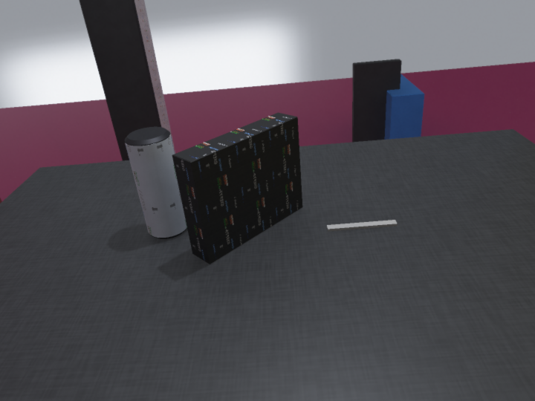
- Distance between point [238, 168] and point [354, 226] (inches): 6.4
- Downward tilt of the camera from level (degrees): 29
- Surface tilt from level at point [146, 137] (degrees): 2
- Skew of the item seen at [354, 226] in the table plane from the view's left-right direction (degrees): 0
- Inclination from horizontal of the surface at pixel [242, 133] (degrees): 0
